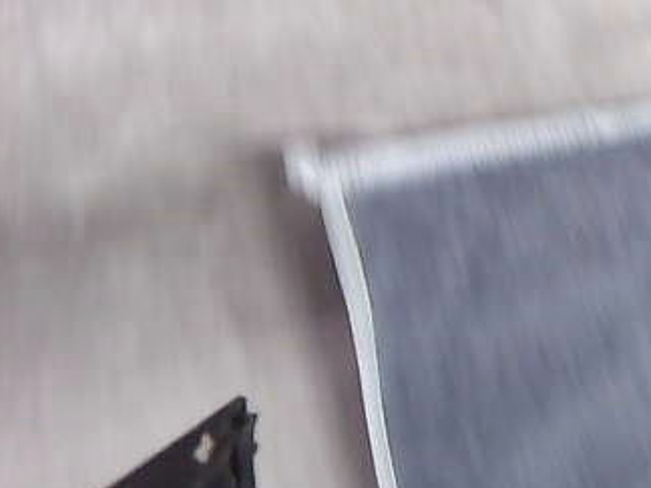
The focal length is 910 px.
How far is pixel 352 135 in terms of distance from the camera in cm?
24.3

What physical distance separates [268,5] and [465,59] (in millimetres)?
57

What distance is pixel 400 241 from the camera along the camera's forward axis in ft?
0.792

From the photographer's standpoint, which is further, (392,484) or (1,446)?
(392,484)

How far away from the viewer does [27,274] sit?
0.704ft

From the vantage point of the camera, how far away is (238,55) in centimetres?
23.8

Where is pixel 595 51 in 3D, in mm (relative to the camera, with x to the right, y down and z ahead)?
(83, -60, 272)

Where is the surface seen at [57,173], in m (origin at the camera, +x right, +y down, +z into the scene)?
(-0.060, -0.016, 0.220)

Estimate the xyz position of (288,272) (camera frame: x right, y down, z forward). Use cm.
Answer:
(-0.9, 0.7, 23.2)

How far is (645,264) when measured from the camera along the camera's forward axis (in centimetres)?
26.4

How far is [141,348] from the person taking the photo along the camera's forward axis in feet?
0.717

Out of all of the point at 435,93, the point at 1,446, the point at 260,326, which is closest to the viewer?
the point at 1,446

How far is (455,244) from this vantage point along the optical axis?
9.69 inches

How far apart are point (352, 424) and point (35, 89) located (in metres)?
0.109

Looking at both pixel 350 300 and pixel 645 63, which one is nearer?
pixel 350 300

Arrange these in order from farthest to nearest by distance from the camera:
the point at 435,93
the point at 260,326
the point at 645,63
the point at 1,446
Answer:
the point at 645,63, the point at 435,93, the point at 260,326, the point at 1,446

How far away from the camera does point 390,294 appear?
238 mm

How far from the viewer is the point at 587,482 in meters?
0.245

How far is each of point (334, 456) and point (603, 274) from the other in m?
0.095

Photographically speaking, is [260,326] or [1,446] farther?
[260,326]

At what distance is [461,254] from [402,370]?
0.117 ft

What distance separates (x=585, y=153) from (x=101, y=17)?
5.42 inches

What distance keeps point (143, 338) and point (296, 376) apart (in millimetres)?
37
